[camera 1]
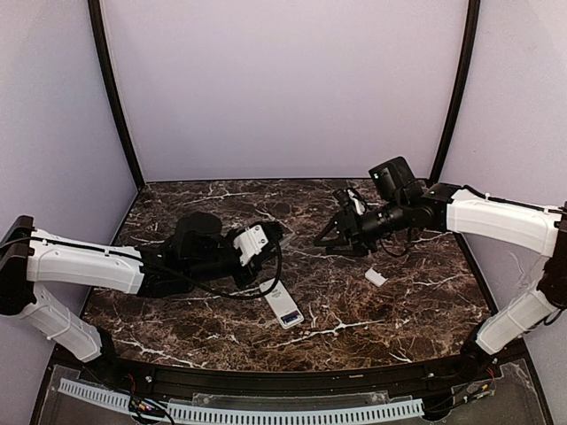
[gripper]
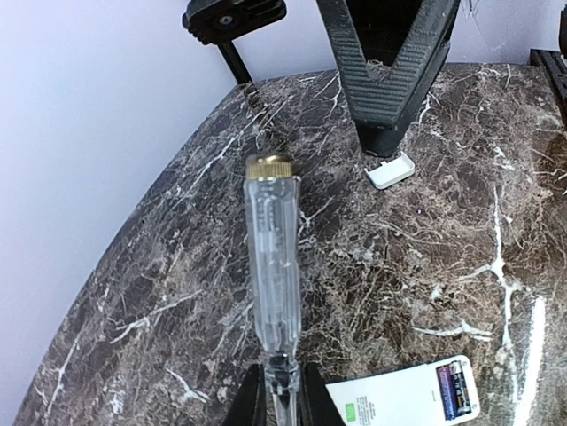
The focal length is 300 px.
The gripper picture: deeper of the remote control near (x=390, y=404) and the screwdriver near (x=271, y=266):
remote control
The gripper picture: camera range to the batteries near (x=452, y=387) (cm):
17.8
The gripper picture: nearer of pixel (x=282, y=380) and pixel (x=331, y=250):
pixel (x=282, y=380)
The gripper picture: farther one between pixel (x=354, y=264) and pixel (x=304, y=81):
pixel (x=304, y=81)
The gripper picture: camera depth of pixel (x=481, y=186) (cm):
28.5
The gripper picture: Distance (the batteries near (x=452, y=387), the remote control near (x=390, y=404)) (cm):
5.0
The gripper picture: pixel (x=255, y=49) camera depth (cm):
73.6
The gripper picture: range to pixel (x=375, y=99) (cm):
8.6
